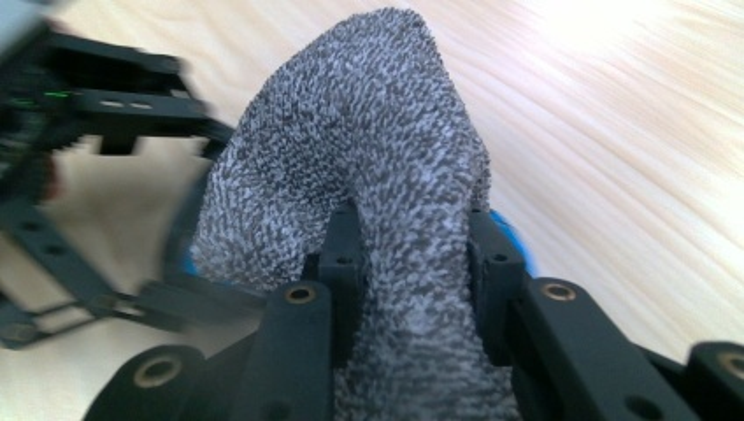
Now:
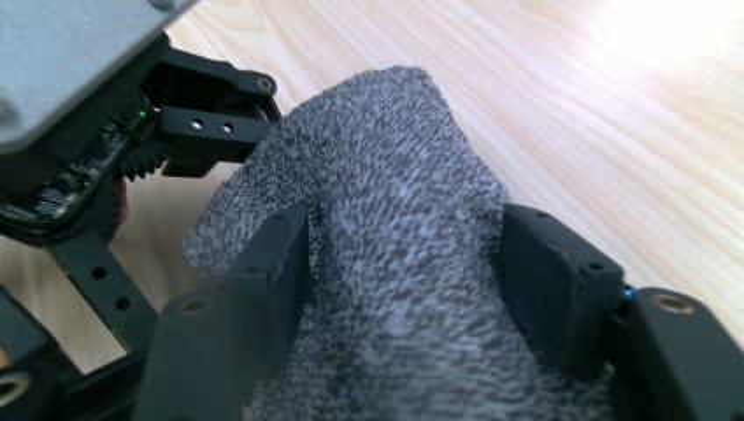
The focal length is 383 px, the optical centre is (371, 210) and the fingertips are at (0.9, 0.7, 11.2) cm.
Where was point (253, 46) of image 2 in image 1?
[182, 33]
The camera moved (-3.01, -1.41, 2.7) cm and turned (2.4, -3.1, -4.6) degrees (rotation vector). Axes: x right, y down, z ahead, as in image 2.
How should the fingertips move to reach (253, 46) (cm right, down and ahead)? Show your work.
Match in image 1: (182, 33)
Lens distortion: small
Without the rotation = (182, 33) rotated by (-2.4, 3.1, 4.6) degrees = (224, 43)
Parallax in x = 224 - 253 = -29 px
Pixels from centre = 224 - 371 = -147 px
Depth = (focal length * move right - pixels from centre * move ahead) / parallax = (383 * (-3.01) - (-147) * 2.7) / (-29) = (-1152.83 - (-396.9)) / (-29) = -755.93 / (-29) = 26.1 cm
Right of the camera = (x - centre x) * depth / focal length = (253 - 371) * 26.1 / 383 = -8.0 cm
Down from the camera = (y - centre y) * depth / focal length = (46 - 210) * 26.1 / 383 = -11.2 cm
Offset = (right, down, depth) - fingertips = (-8.0, -11.2, 26.1) - (0.9, 0.7, 11.2) = (-8.9, -11.9, 14.9) cm
Between the fingers? no
